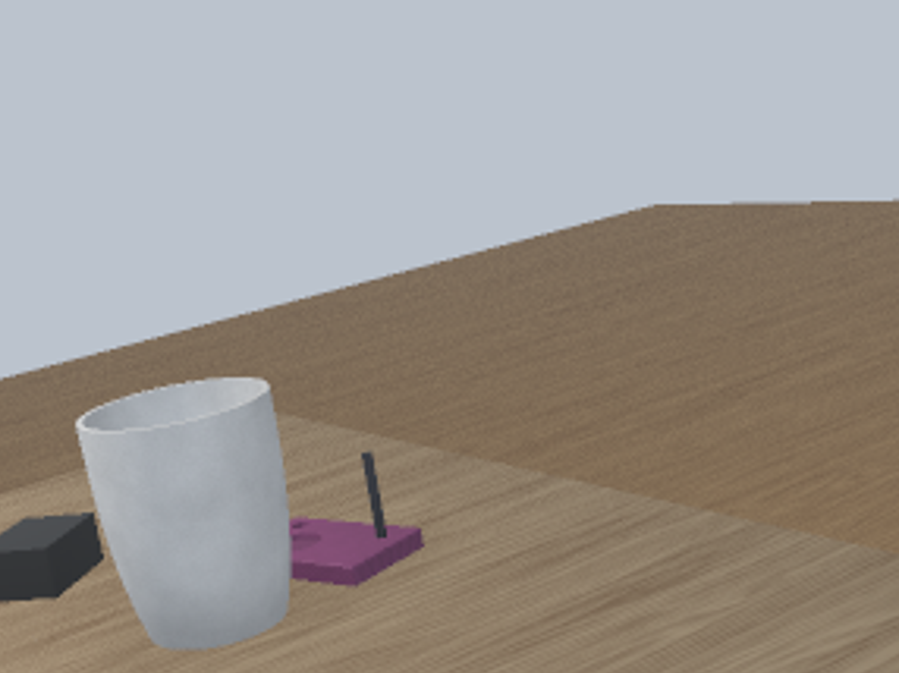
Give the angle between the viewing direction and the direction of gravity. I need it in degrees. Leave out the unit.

79

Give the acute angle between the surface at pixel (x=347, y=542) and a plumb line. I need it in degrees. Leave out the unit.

90

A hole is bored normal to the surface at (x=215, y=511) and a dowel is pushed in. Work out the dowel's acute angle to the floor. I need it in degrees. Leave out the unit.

3

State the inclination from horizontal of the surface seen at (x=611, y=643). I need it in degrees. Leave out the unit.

0

